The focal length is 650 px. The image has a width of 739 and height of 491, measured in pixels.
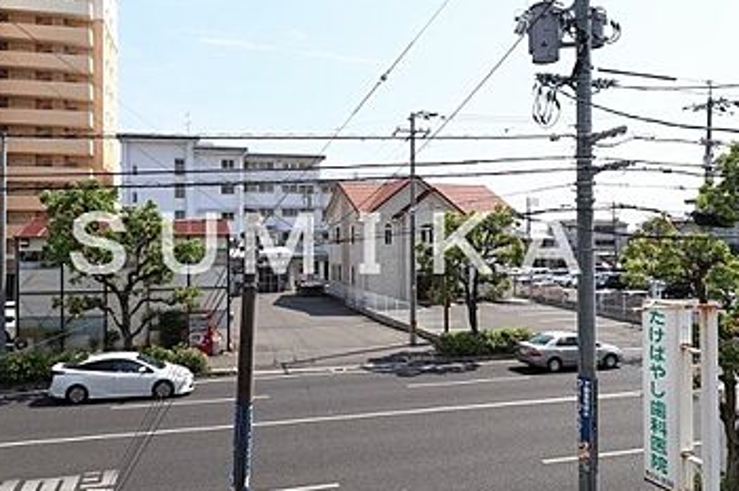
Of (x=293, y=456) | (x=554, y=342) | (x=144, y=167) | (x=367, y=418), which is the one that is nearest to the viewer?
(x=293, y=456)

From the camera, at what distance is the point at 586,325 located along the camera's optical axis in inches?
283

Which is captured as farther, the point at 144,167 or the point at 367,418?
the point at 144,167

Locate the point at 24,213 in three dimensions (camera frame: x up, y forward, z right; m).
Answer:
(1.53, 30.65, -16.89)

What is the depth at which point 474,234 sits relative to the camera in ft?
59.7

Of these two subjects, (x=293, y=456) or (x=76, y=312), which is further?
(x=76, y=312)

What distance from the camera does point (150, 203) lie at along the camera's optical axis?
15536mm

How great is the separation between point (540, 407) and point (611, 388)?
2.57m

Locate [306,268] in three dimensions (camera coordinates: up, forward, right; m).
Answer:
(-1.45, 39.94, -3.98)

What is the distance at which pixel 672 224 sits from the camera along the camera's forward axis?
8484 mm

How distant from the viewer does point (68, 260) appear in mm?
14727

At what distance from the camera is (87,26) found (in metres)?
32.5

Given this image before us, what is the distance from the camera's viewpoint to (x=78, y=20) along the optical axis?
3231 cm

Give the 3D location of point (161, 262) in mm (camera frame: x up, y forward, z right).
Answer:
(-410, 15285, -5033)

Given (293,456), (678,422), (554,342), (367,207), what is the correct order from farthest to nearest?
(367,207) → (554,342) → (293,456) → (678,422)

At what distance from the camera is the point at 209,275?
1960 cm

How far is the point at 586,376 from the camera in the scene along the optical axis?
6.93m

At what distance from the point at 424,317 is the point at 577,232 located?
687 inches

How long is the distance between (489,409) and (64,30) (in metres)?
29.5

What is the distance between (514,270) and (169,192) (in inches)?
987

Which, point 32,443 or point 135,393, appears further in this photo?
point 135,393

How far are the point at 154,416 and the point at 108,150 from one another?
91.4 ft

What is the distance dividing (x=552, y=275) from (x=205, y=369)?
2862 centimetres
